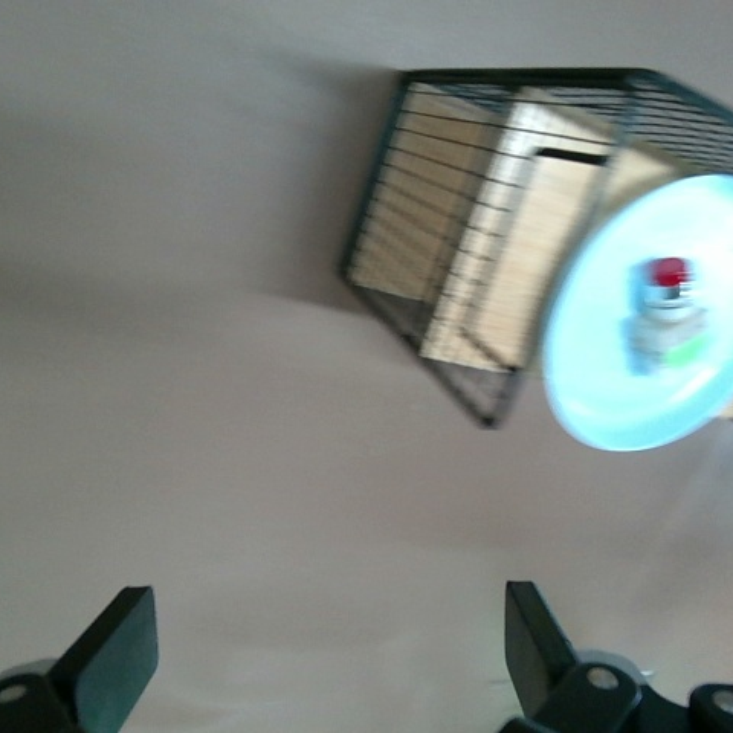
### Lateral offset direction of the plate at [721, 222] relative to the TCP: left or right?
Right.

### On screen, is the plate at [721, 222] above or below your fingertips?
Above.

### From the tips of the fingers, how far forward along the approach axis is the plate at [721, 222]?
21.1 centimetres.

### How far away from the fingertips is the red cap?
28.7 centimetres.

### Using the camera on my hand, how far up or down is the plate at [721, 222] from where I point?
13.7 centimetres up.

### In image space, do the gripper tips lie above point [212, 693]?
Yes.

